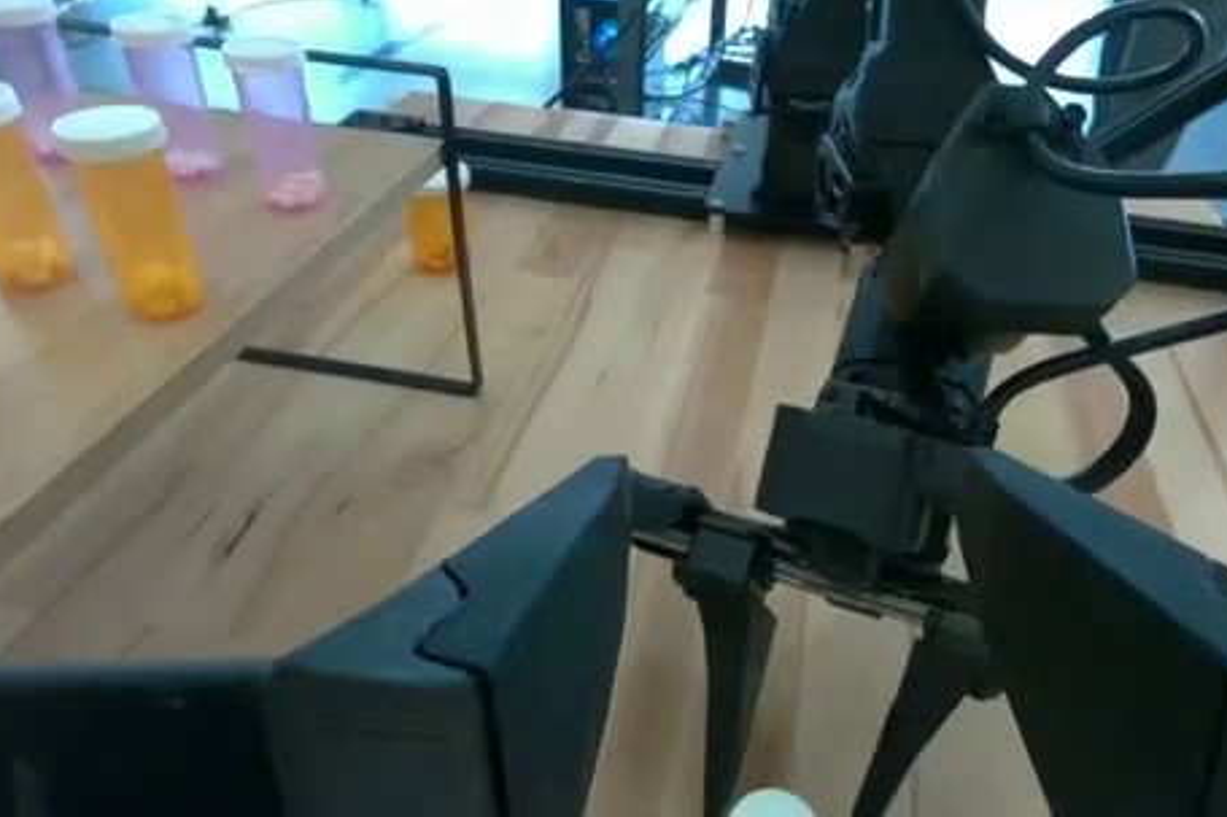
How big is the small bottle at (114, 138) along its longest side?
6.5 centimetres.

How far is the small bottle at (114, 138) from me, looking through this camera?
23.7 centimetres.

